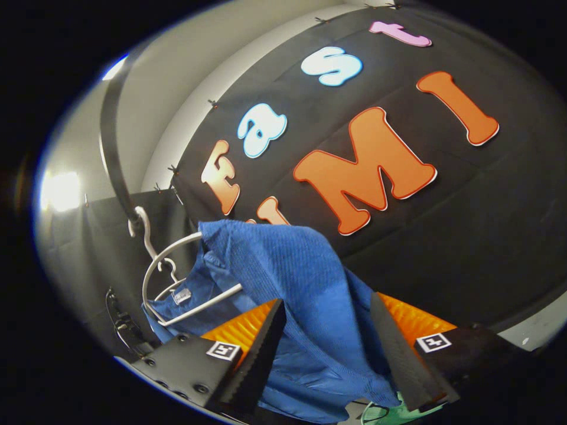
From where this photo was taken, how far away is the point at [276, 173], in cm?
about 64.8 cm
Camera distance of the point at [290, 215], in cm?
about 65.0 cm
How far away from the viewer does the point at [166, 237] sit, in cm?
about 83.1 cm
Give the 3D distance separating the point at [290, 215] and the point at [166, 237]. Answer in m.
about 0.664 m
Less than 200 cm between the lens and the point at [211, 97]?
yes
